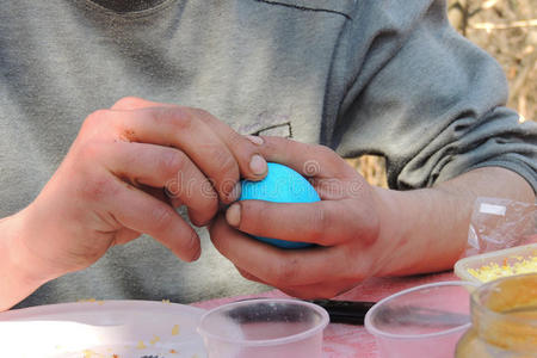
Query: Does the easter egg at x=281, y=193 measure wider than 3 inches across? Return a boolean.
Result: False
